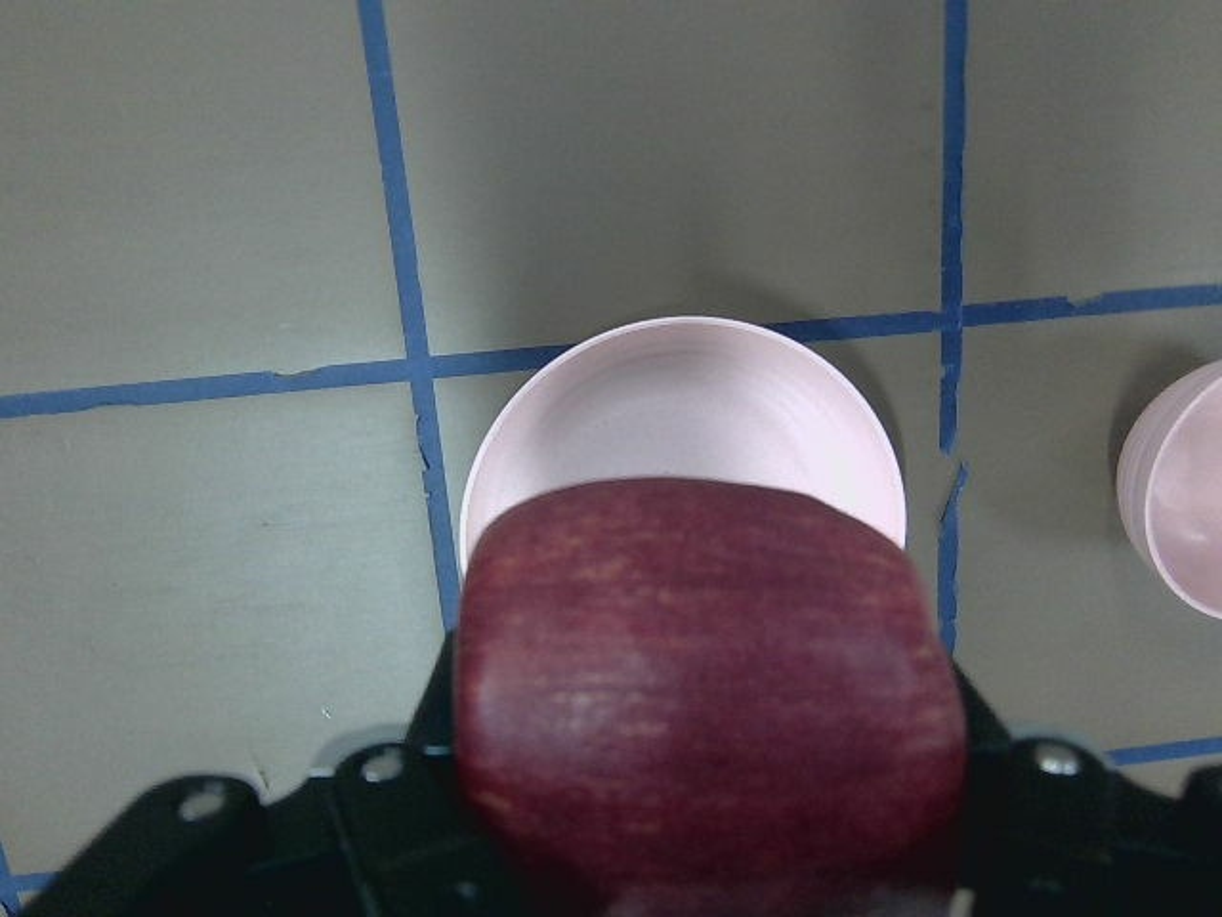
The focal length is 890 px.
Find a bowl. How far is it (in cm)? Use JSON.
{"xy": [690, 396], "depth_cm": 39.8}
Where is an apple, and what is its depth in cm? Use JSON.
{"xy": [711, 711], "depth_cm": 11.5}
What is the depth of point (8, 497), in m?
0.393
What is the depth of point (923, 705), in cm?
12.0
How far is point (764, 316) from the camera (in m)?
0.397
